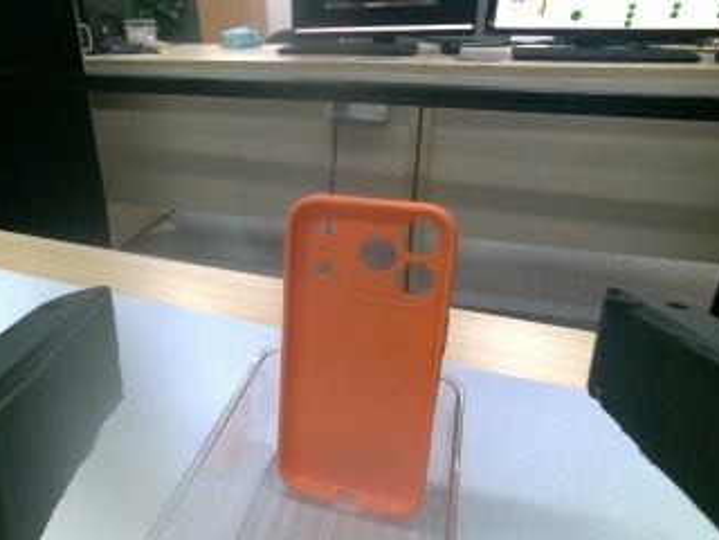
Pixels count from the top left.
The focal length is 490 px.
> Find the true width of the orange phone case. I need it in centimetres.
Roughly 7.4 cm.
